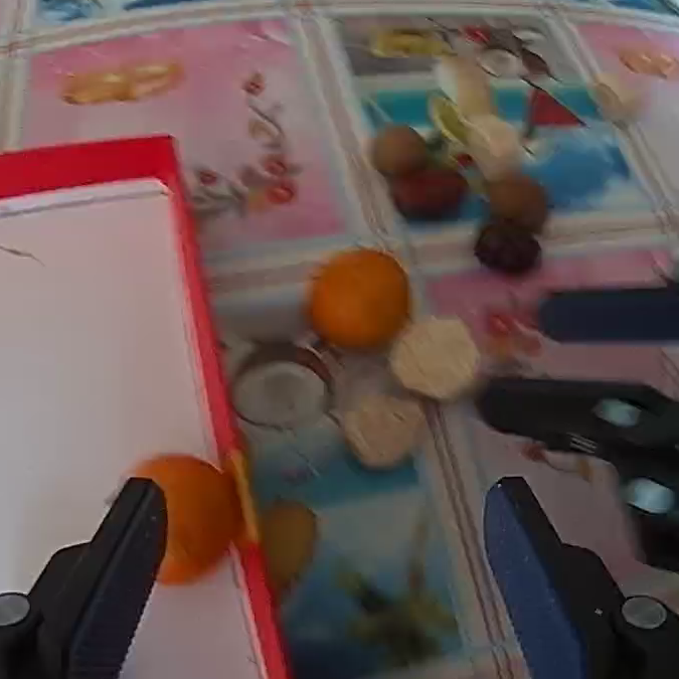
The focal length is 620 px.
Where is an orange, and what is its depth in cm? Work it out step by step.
Position in the image: (203, 504)
Endpoints: (177, 453), (206, 571)
Size in pixels = sqrt((206 - 177)^2 + (571 - 453)^2) = 122 px
Real size: about 3.1 cm
Depth = focal length * real size / size in pixels = 620 * 3.1 / 122 = 15.8 cm
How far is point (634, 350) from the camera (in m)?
0.218
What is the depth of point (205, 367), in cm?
17.7
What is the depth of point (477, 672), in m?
0.165
